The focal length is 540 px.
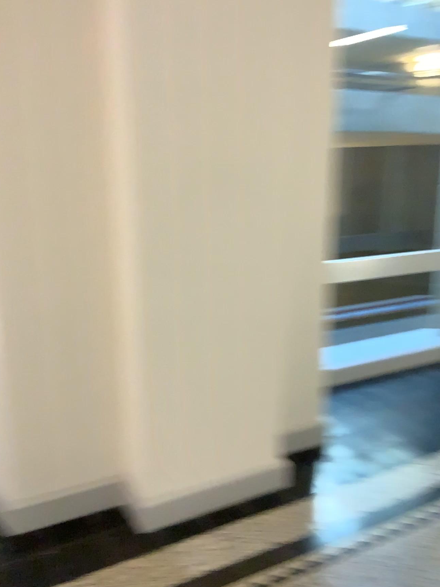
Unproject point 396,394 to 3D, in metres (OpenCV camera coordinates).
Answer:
(1.16, 0.67, 3.57)

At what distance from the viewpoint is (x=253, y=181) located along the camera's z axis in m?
2.22

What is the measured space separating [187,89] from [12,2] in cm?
67

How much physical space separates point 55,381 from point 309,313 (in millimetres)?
1337

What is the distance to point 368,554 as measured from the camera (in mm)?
2109

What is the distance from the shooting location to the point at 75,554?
212 centimetres

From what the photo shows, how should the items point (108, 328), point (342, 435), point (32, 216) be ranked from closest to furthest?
point (32, 216) → point (108, 328) → point (342, 435)

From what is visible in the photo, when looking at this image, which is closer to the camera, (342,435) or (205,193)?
(205,193)

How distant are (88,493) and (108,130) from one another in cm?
154

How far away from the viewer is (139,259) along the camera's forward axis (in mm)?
2053

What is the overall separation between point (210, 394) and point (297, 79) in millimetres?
1494

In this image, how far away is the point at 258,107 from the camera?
2.17 metres

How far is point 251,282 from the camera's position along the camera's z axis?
231 cm

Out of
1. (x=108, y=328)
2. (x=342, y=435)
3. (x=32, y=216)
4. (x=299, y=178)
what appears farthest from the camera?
(x=342, y=435)

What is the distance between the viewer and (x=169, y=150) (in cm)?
203

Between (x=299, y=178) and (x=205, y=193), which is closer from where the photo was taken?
(x=205, y=193)

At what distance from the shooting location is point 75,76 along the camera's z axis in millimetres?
2042

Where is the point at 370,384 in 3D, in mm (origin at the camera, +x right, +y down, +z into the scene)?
(1036, 625, 3727)

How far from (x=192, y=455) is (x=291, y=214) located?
1.22 metres

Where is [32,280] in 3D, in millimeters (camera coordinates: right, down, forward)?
(-729, -52, 2117)

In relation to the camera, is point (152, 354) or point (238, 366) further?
point (238, 366)

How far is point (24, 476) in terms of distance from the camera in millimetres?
2256

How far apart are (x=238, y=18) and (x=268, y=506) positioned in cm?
203
